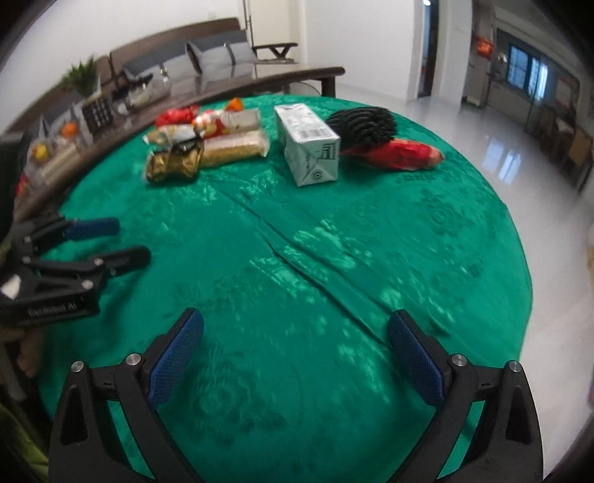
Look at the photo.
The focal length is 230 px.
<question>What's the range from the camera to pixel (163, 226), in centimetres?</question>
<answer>18.4 cm from the camera.</answer>
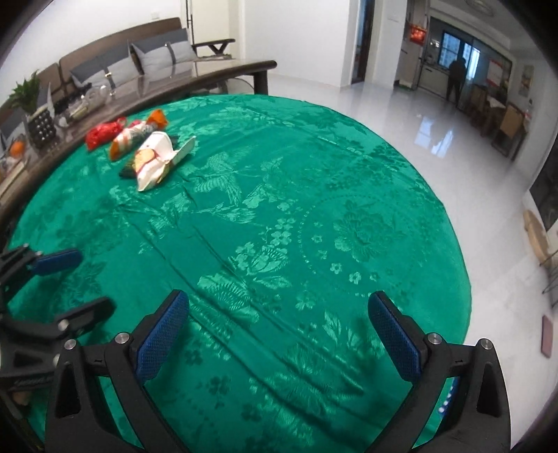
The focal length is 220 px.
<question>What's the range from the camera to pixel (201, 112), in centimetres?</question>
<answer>33.7 cm from the camera.</answer>
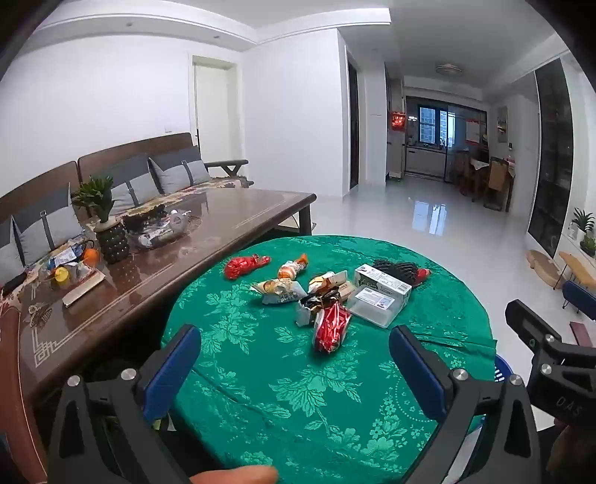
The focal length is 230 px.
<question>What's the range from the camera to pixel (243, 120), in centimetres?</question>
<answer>275.9 cm from the camera.</answer>
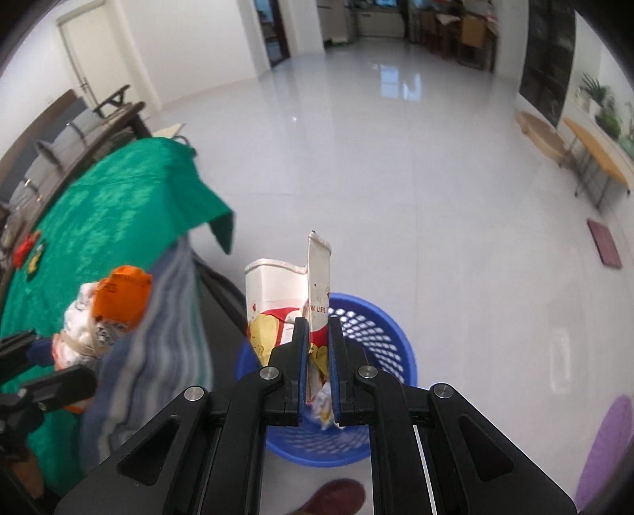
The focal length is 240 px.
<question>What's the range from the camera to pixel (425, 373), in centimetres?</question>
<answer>48.0 cm from the camera.</answer>
